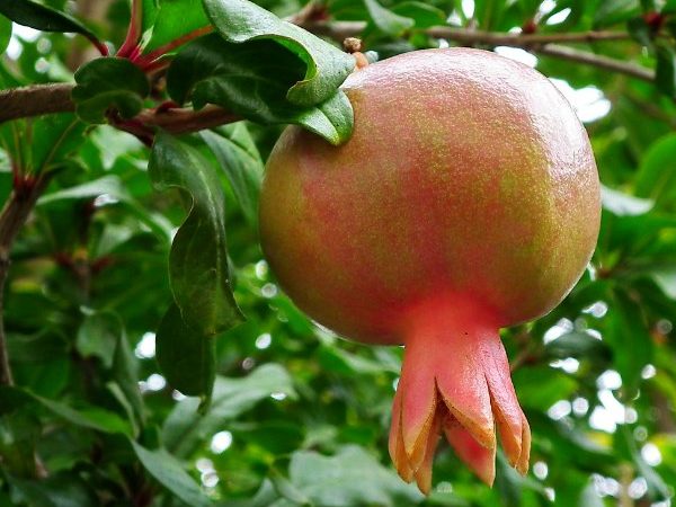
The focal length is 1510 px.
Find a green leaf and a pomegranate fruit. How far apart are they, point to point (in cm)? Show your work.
Green leaf: at (196, 240), depth: about 37.7 cm
Pomegranate fruit: at (438, 234), depth: about 34.6 cm
Gap across the image: about 6.1 cm
Depth gap = 37.7 - 34.6 = 3.1 cm
Total distance = sqrt(gap across the image^2 + depth gap^2) = sqrt(6.1^2 + 3.1^2) = 6.8 cm
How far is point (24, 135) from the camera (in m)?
0.45
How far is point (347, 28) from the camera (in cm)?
50.6
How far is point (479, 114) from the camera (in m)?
0.35
